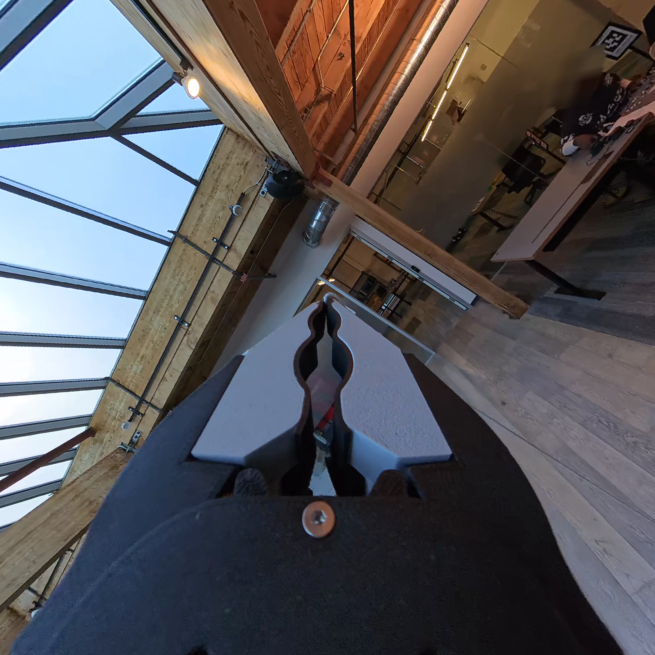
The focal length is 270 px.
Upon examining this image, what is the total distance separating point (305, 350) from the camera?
101 millimetres

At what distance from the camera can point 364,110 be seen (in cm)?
406.1

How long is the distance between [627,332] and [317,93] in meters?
3.58

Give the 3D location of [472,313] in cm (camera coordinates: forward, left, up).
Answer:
(435.3, -229.9, 23.0)

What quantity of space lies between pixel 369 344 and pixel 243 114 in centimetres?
277.8

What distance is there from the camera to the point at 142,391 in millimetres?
4008

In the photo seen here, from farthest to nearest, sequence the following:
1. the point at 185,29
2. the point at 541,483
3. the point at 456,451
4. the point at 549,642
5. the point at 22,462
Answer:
1. the point at 22,462
2. the point at 541,483
3. the point at 185,29
4. the point at 456,451
5. the point at 549,642

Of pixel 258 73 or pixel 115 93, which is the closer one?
pixel 258 73

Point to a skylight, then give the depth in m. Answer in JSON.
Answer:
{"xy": [71, 212], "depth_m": 2.768}

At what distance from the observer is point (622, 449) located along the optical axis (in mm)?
1594

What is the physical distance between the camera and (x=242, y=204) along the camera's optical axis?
328.3 cm

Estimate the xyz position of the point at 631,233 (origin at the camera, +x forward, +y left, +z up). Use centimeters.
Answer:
(248.2, -274.4, 84.6)

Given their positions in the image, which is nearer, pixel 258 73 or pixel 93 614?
pixel 93 614

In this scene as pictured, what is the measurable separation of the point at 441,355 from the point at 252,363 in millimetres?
4798

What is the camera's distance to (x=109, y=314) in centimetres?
374.0

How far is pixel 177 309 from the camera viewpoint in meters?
3.68

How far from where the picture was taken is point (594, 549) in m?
1.45

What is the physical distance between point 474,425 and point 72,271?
14.250 ft
